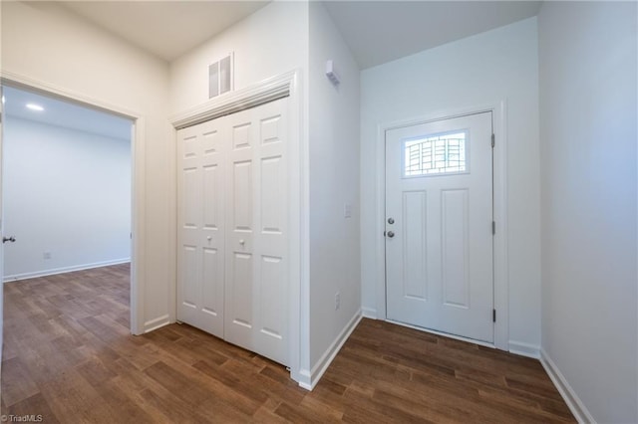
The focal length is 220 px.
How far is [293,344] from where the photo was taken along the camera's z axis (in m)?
1.51

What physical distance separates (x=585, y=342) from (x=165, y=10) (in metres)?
3.53

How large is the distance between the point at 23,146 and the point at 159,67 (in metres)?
3.65

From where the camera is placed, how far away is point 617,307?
1009mm

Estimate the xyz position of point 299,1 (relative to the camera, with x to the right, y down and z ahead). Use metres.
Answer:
(-0.13, -1.45, 1.53)

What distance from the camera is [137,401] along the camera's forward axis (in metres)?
1.33

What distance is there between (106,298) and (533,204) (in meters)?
4.71

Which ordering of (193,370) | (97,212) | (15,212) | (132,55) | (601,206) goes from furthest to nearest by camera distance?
(97,212)
(15,212)
(132,55)
(193,370)
(601,206)

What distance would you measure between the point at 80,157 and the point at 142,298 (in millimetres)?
4192

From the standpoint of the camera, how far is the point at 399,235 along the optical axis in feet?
7.38

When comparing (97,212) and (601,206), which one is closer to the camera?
(601,206)

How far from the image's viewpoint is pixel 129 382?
4.83 ft

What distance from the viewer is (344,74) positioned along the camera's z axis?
2051 millimetres

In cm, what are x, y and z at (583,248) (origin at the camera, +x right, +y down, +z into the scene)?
(146, 20, 123)

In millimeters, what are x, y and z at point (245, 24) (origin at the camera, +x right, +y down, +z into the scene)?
(-589, -1510, 1785)

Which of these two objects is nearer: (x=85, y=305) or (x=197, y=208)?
(x=197, y=208)

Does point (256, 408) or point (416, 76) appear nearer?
point (256, 408)

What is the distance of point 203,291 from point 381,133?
2343mm

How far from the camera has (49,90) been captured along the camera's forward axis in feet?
5.38

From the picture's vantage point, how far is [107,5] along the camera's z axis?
168 centimetres

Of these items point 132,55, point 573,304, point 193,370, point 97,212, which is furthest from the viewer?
point 97,212

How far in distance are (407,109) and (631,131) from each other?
1502 mm

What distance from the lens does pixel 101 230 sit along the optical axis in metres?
4.61
